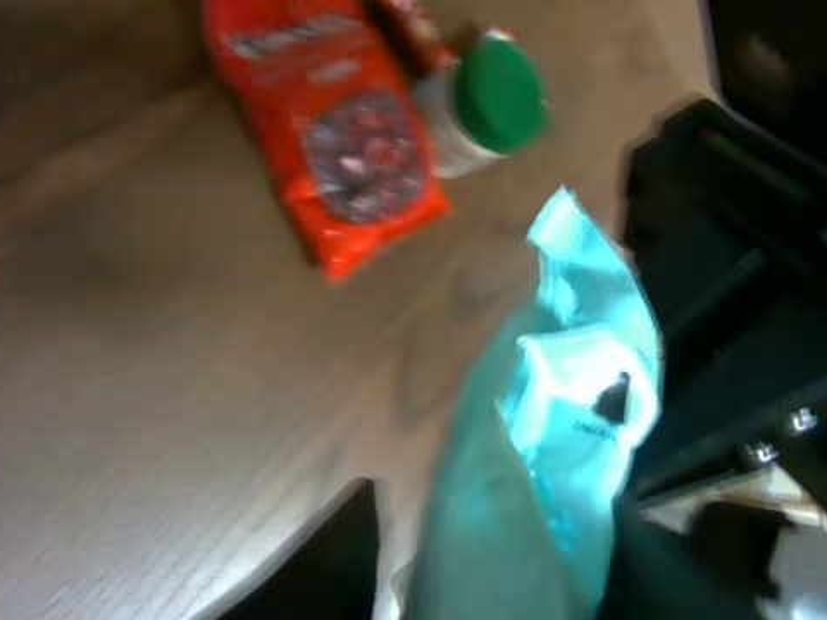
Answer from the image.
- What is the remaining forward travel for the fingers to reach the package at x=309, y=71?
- About 10.1 in, forward only.
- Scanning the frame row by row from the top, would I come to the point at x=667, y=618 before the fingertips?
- No.
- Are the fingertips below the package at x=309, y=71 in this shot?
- Yes.
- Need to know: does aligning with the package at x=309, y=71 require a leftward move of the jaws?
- yes
